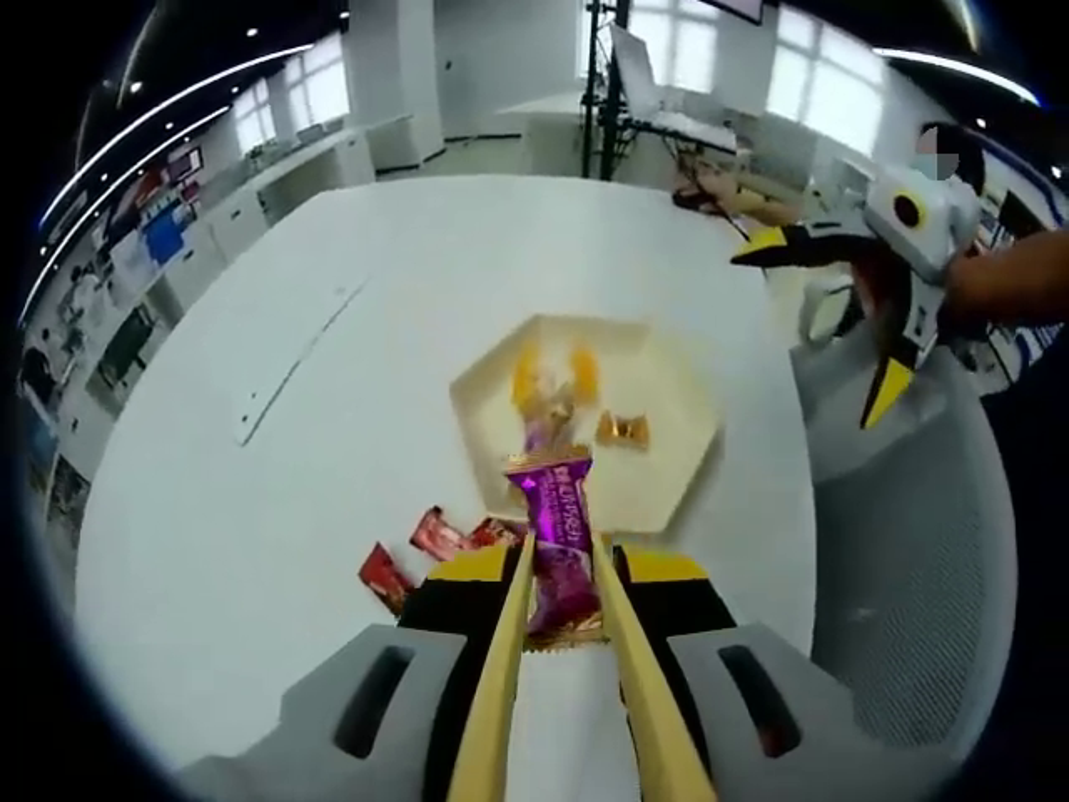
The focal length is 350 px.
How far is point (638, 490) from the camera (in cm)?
25.8
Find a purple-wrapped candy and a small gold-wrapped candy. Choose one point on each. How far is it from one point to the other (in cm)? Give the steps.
Purple-wrapped candy: at (552, 477), depth ≈ 14.7 cm
Small gold-wrapped candy: at (613, 430), depth ≈ 27.6 cm
Gap in the image plane ≈ 4.6 cm
Depth gap = 27.6 − 14.7 = 12.9 cm
Straight-line distance = √(gap in the image plane² + depth gap²) = √(4.6² + 12.9²) = 13.7 cm
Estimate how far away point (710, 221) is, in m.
0.560
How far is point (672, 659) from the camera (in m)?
0.051
